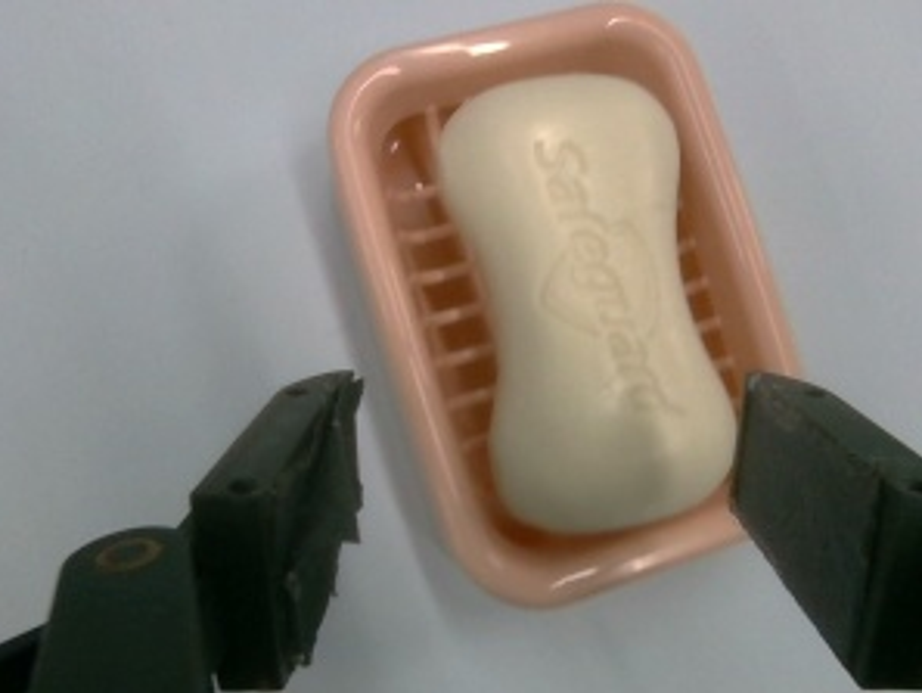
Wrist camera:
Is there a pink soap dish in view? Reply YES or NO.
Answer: YES.
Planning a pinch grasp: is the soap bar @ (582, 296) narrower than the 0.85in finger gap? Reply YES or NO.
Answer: NO.
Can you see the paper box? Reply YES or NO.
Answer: NO.
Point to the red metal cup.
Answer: Not visible.
